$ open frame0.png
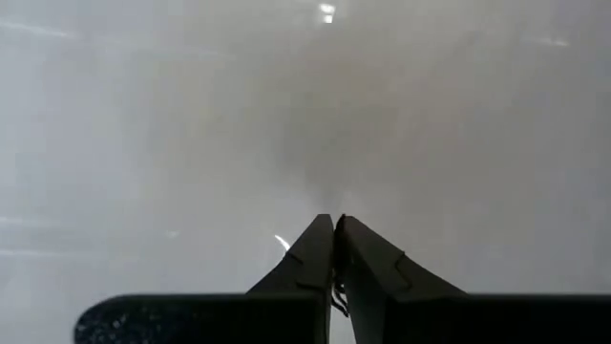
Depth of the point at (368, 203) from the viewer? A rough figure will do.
130 mm
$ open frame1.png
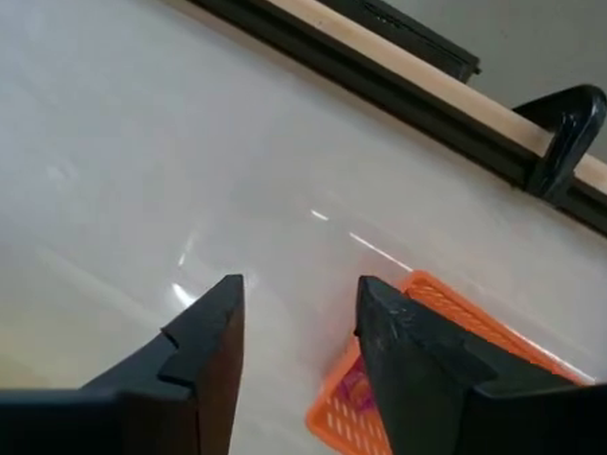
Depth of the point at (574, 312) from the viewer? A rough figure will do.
323 mm
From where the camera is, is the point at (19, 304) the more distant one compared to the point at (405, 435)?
yes
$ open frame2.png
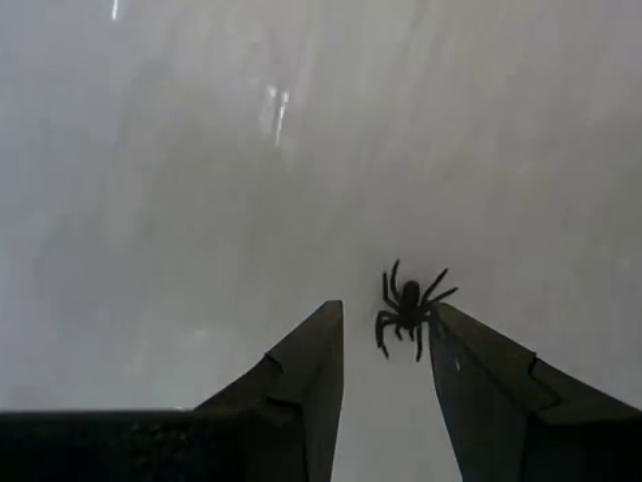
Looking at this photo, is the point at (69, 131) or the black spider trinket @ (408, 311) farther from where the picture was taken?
the black spider trinket @ (408, 311)
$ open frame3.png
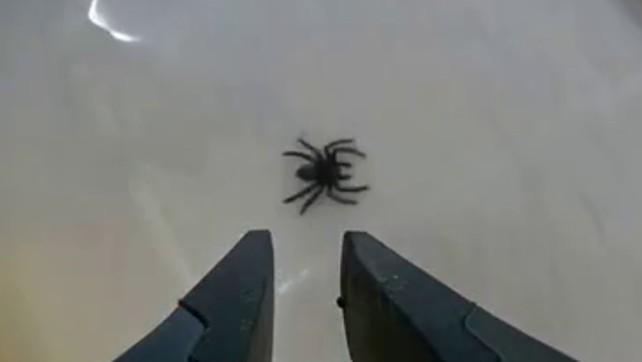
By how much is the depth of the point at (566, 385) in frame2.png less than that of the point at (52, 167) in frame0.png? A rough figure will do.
50 mm
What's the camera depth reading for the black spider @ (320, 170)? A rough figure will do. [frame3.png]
221 mm
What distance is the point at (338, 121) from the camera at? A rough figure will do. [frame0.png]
118 mm
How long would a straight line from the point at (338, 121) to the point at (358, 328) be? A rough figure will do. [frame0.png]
71 mm
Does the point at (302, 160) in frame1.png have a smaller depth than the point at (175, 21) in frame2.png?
no
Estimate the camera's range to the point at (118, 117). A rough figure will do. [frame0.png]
109 mm
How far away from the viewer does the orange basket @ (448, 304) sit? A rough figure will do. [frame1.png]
270 mm
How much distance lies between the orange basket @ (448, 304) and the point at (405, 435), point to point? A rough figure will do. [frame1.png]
198 mm
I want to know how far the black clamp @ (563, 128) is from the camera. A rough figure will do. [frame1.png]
292 mm
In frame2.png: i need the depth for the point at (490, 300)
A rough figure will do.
159 mm
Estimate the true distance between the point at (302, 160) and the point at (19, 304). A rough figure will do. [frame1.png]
221 mm
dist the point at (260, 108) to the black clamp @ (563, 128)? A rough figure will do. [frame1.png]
196 mm
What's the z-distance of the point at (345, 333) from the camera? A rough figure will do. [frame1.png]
312 mm
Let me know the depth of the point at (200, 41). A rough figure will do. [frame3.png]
239 mm
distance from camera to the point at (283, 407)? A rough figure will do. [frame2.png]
57 mm
